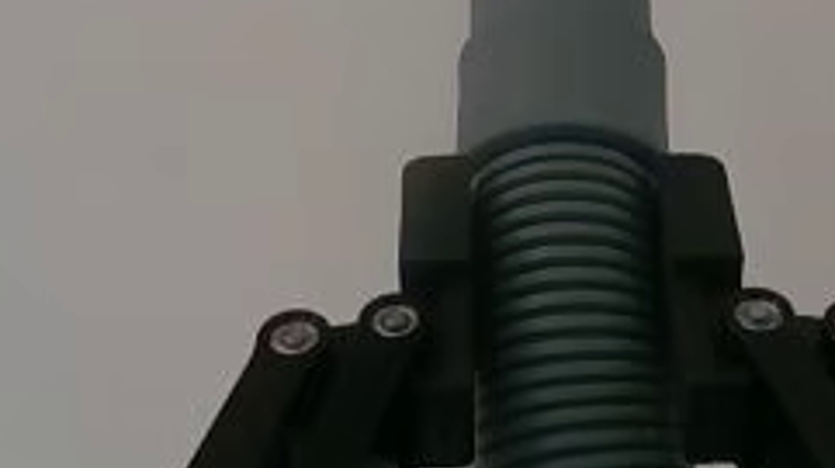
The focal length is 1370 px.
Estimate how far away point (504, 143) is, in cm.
15.8
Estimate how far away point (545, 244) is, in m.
0.15
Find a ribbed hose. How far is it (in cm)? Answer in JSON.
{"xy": [576, 393], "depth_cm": 14.2}
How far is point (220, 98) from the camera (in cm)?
49.4
